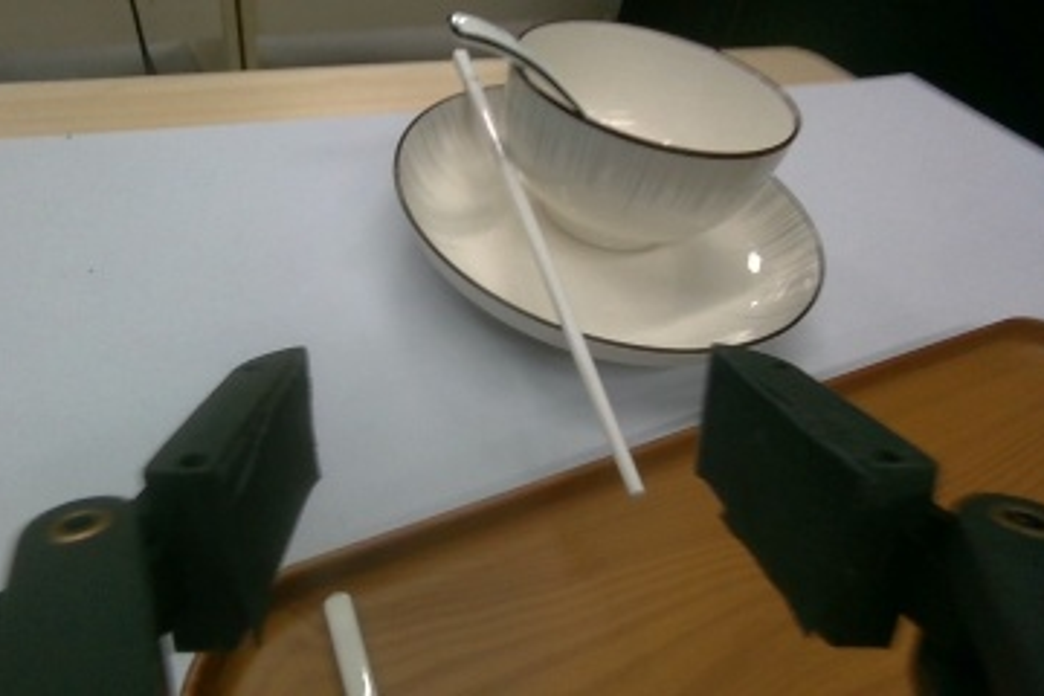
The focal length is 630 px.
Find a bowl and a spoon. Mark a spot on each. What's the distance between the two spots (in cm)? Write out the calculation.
Bowl: pixel (639, 169), depth: about 21.2 cm
Spoon: pixel (474, 30), depth: about 21.3 cm
Difference in the image plane: about 7.3 cm
Depth difference = 21.3 - 21.2 = 0.1 cm
Straight-line distance = sqrt(difference in the image plane^2 + depth difference^2) = sqrt(7.3^2 + 0.1^2) = 7.3 cm
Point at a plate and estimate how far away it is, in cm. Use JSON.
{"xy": [717, 288], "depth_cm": 26.5}
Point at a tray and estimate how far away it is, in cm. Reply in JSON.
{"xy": [572, 587], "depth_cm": 17.3}
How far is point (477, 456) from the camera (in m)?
0.203
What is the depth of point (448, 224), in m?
0.267
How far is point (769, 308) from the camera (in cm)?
24.6
